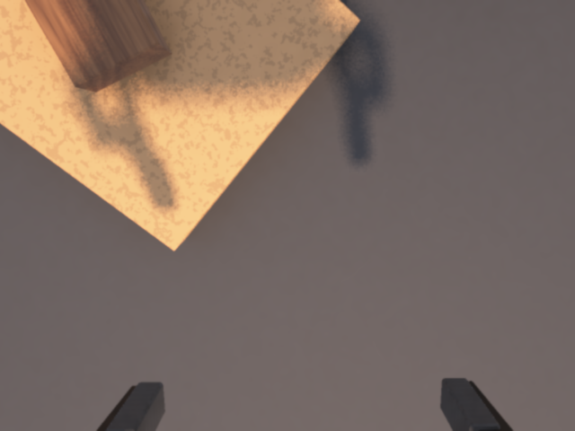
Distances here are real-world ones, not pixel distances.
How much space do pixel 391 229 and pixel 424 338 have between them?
79 mm

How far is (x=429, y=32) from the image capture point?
0.718ft

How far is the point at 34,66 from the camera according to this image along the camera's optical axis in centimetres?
19.4

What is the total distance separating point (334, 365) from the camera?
257 mm

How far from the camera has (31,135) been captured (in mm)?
200

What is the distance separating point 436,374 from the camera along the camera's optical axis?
0.260m

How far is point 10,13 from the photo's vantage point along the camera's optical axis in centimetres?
19.0

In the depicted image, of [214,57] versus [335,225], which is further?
[335,225]

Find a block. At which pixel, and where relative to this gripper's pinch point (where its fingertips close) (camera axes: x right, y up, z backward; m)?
[100,39], offset (-0.085, 0.138, -0.037)

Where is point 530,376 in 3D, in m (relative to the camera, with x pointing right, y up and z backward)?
(0.167, -0.111, -0.262)

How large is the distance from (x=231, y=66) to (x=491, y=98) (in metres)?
0.152

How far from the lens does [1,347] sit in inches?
9.84

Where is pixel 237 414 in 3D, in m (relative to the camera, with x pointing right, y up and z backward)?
(-0.033, -0.132, -0.262)

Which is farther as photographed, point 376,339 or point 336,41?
point 376,339

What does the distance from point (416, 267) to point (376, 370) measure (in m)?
0.075

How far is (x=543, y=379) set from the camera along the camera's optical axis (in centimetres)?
26.3

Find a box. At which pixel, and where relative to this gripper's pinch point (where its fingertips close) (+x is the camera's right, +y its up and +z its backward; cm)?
(154, 113), offset (-7.2, 11.3, -6.4)
